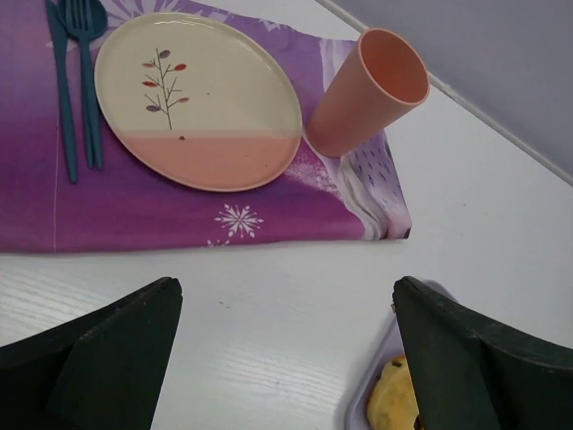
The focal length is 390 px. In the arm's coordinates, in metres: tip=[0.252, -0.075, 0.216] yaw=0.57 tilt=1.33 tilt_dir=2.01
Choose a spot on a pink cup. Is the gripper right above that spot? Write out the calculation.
Pink cup: at (364, 94)
Going straight down, the gripper lands at: (176, 353)
Offset right in the picture: about 0.117 m
Offset up in the picture: about 0.224 m
Picture right, in the arm's axes = (cos(yaw), sin(yaw)) = (cos(0.57), sin(0.57)) = (0.842, 0.540)
Picture up, in the arm's axes = (-sin(yaw), cos(yaw)) = (-0.540, 0.842)
Move = offset right * picture right + offset up * picture up = 0.117 * (0.842, 0.540) + 0.224 * (-0.540, 0.842) = (-0.022, 0.252) m
Goal = tip + move = (0.252, -0.075) + (-0.022, 0.252) = (0.230, 0.177) m
Distance to move = sqrt((-0.022)^2 + 0.252^2) = 0.253 m
Lined up (within 0.02 m)? 0.253 >= 0.02, so no
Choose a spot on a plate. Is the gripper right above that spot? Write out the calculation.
Plate: at (196, 99)
Going straight down, the gripper lands at: (176, 353)
Offset right in the picture: about -0.015 m, after correcting for the viewing angle (in raw pixels, the point is right of the landing spot)
Offset up in the picture: about 0.244 m
Picture right, in the arm's axes = (cos(yaw), sin(yaw)) = (cos(0.57), sin(0.57)) = (0.842, 0.540)
Picture up, in the arm's axes = (-sin(yaw), cos(yaw)) = (-0.540, 0.842)
Move = offset right * picture right + offset up * picture up = -0.015 * (0.842, 0.540) + 0.244 * (-0.540, 0.842) = (-0.144, 0.197) m
Goal = tip + move = (0.252, -0.075) + (-0.144, 0.197) = (0.108, 0.122) m
Distance to move = sqrt((-0.144)^2 + 0.197^2) = 0.244 m
Lined up (within 0.02 m)? 0.244 >= 0.02, so no
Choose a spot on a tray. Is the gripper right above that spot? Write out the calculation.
Tray: at (361, 418)
Going straight down, the gripper lands at: (176, 353)
Offset right in the picture: about 0.180 m
Offset up in the picture: about -0.050 m
Picture right, in the arm's axes = (cos(yaw), sin(yaw)) = (cos(0.57), sin(0.57)) = (0.842, 0.540)
Picture up, in the arm's axes = (-sin(yaw), cos(yaw)) = (-0.540, 0.842)
Move = offset right * picture right + offset up * picture up = 0.180 * (0.842, 0.540) + (-0.050) * (-0.540, 0.842) = (0.179, 0.055) m
Goal = tip + move = (0.252, -0.075) + (0.179, 0.055) = (0.431, -0.020) m
Distance to move = sqrt(0.179^2 + 0.055^2) = 0.187 m
Lined up (within 0.02 m)? 0.187 >= 0.02, so no
